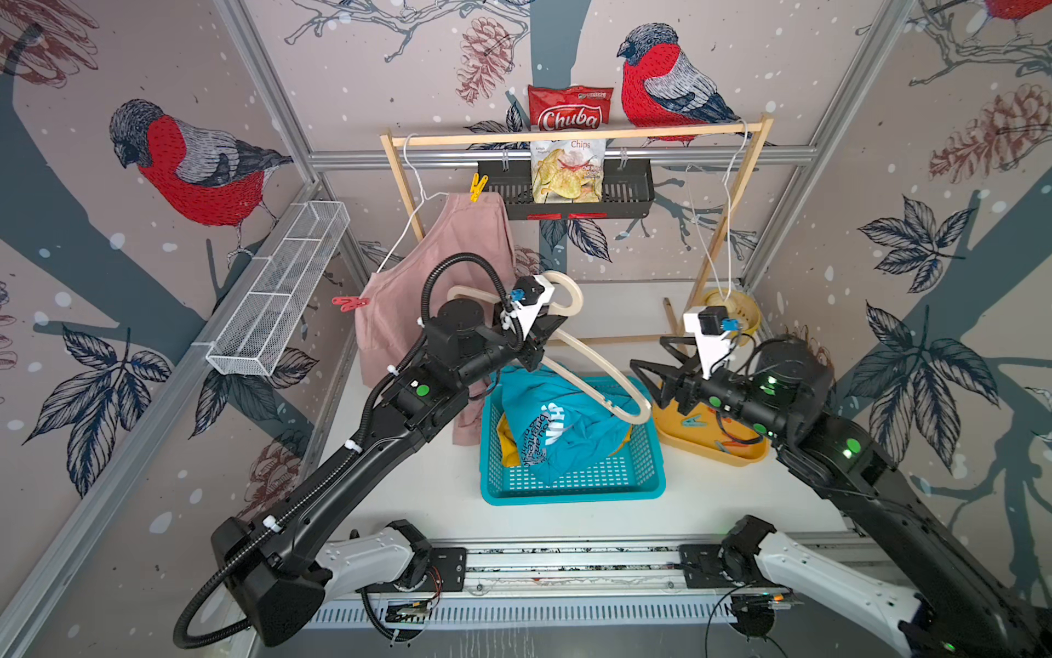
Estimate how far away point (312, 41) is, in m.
0.781
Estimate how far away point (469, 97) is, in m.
0.882
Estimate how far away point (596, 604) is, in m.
0.719
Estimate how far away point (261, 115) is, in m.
0.839
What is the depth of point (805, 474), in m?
0.443
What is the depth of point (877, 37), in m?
0.758
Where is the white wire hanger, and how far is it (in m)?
(688, 169), 1.021 m
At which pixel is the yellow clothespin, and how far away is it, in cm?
(478, 185), 78.2 cm
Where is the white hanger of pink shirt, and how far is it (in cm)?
(426, 196), 68.3 cm
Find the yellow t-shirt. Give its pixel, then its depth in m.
(508, 436), 0.862 m
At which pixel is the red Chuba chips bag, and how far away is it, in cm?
(563, 172), 87.1 cm
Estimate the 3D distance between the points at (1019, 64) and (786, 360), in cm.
58.0
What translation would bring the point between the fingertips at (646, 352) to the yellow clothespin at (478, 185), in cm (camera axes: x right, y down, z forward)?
-28.6, -31.4, 16.4
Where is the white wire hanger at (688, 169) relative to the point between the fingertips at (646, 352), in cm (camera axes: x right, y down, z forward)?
21.7, -43.3, 40.2
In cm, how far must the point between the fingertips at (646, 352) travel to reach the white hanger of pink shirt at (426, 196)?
45.0
